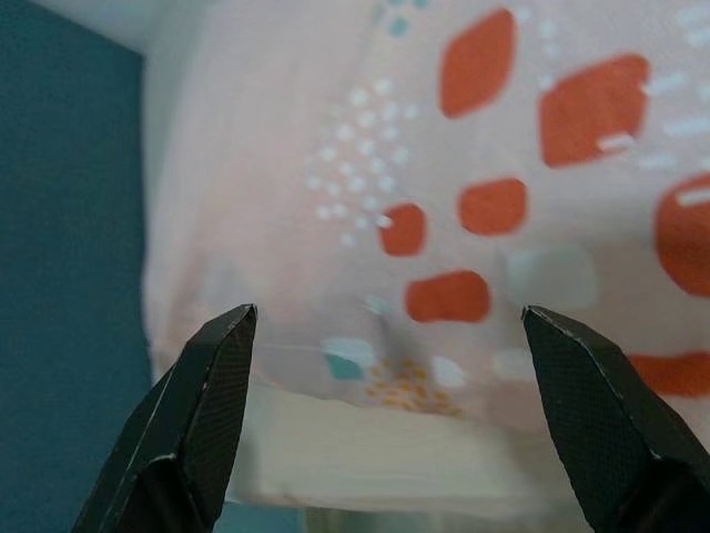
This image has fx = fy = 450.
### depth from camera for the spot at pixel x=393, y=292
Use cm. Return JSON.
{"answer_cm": 17.5}

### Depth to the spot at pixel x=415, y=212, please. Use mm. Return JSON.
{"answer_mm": 167}

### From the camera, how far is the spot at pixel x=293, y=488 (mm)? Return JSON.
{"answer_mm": 438}

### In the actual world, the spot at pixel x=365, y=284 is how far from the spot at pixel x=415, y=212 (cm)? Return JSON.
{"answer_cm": 3.8}

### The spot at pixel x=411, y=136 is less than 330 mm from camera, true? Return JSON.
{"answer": true}

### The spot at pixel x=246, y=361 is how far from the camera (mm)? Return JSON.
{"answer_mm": 101}

